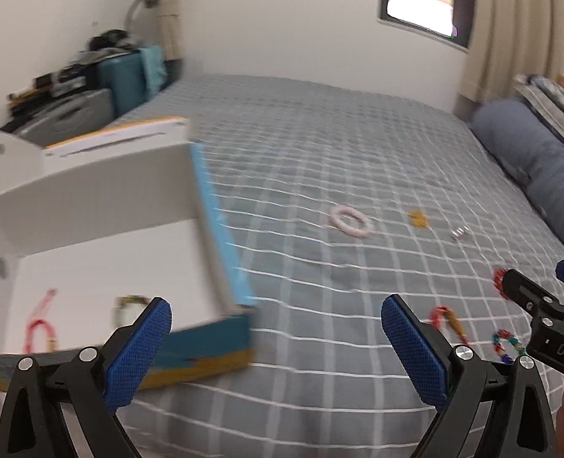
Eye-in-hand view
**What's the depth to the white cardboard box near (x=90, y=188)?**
26.1 cm

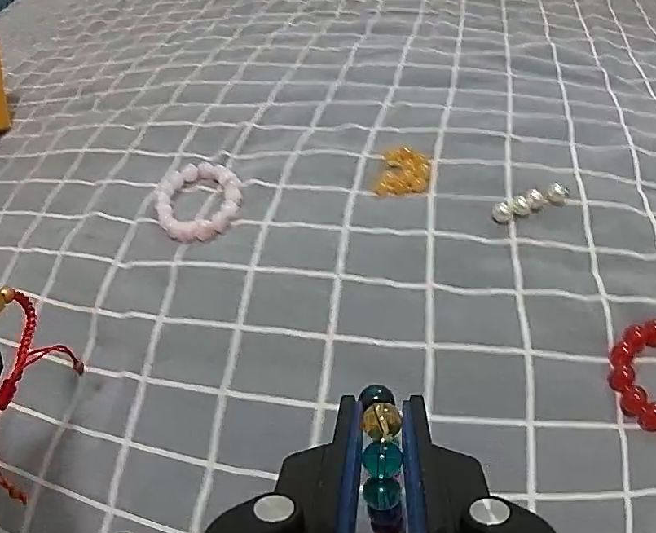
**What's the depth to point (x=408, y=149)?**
33.7 cm

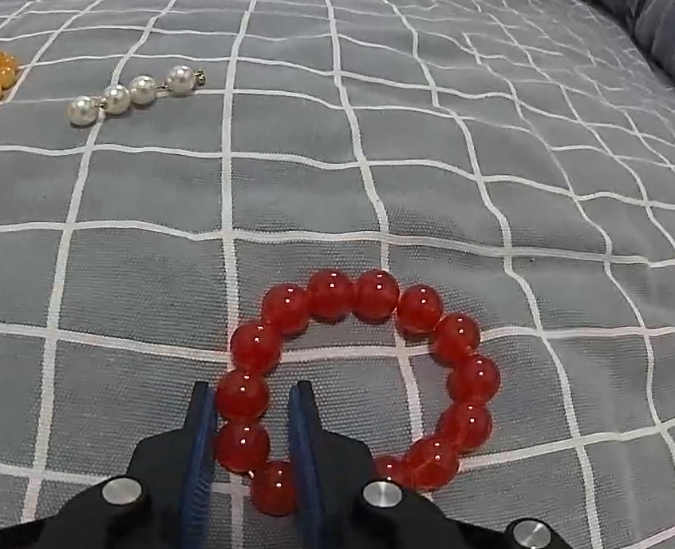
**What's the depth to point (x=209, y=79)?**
19.2 cm

